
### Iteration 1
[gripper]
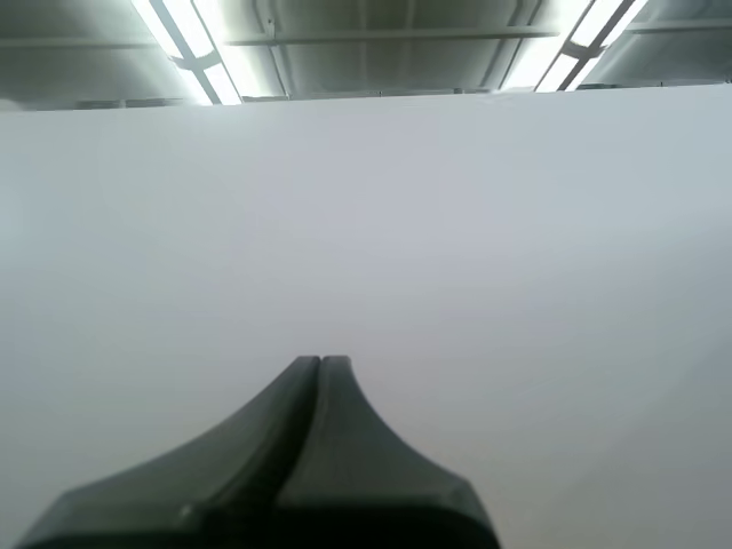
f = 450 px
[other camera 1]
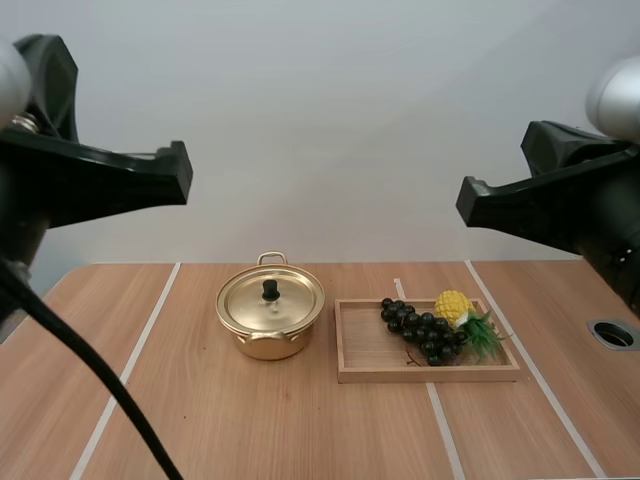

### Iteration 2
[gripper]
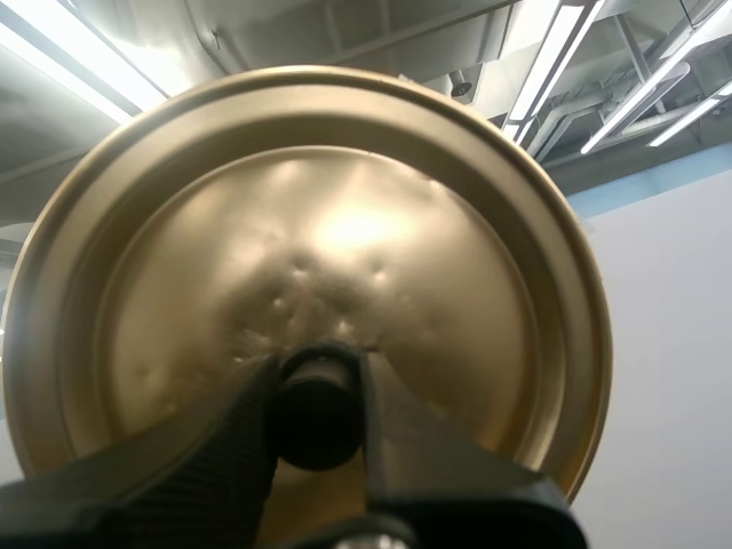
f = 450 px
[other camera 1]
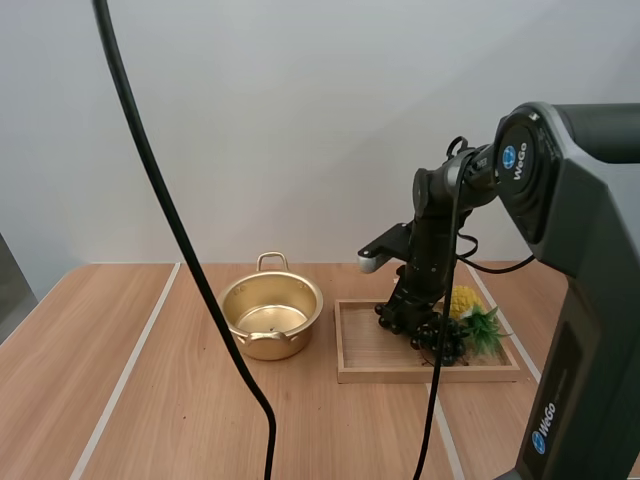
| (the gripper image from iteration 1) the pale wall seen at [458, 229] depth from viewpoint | 57.3 cm |
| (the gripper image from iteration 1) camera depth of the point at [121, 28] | 197.1 cm |
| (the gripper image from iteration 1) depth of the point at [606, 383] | 54.9 cm |
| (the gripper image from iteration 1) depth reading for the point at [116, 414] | 53.7 cm |
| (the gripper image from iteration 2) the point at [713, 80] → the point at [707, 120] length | 71.3 cm |
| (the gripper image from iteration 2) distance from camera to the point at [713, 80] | 338.4 cm |
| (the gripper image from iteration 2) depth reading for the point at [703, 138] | 397.6 cm |
